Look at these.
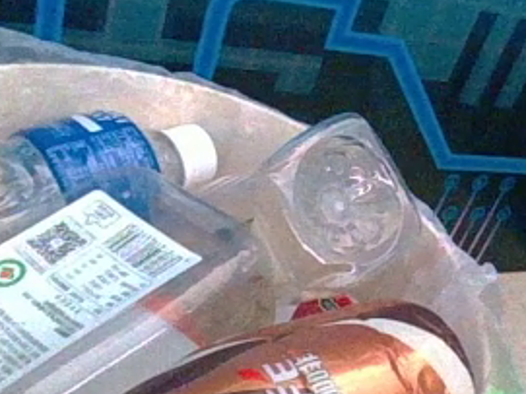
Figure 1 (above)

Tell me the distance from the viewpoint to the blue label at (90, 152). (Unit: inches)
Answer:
Roughly 12.1 inches from the viewpoint.
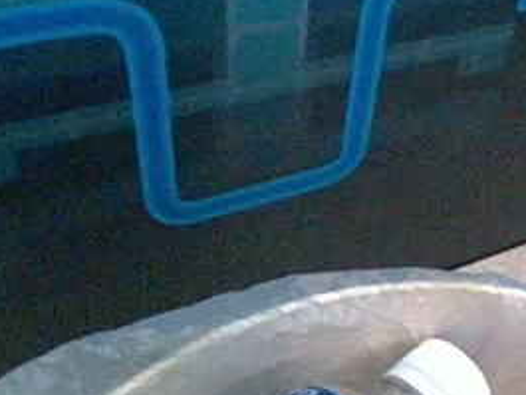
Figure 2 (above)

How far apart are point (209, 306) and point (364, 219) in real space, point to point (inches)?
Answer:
Close to 12.0 inches.
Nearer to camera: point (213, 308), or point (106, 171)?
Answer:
Point (213, 308) sits closer.
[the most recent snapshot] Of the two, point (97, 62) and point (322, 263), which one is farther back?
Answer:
Point (322, 263) is more distant.
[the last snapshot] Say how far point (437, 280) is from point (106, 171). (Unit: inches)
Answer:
About 8.4 inches apart.
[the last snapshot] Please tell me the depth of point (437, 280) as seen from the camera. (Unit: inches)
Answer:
It's roughly 9.1 inches from the lens.
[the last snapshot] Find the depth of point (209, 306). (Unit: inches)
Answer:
Depth: 8.6 inches.
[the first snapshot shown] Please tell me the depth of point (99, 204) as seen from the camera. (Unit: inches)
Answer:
About 10.9 inches.
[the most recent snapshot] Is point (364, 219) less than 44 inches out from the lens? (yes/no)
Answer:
yes
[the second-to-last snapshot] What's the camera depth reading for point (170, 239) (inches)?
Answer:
10.2 inches.
